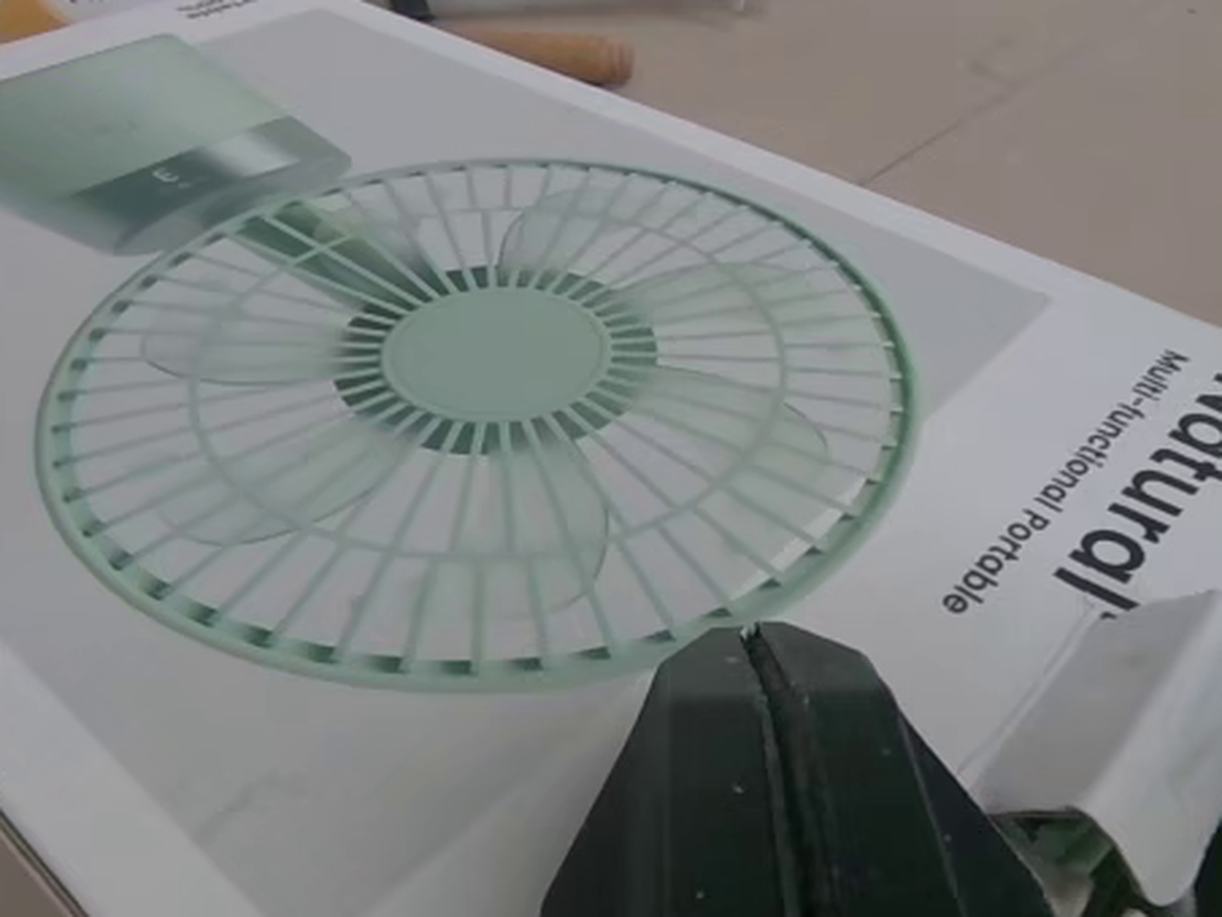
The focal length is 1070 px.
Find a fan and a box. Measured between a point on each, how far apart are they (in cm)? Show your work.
Fan: at (460, 426), depth ≈ 13.8 cm
Box: at (333, 385), depth ≈ 14.3 cm
Difference across the image ≈ 1.9 cm
Depth difference = 14.3 - 13.8 = 0.5 cm
Total distance = √(difference across the image² + depth difference²) = √(1.9² + 0.5²) = 2.0 cm
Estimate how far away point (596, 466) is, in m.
0.134
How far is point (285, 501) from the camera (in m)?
0.128
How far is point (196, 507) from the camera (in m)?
0.126
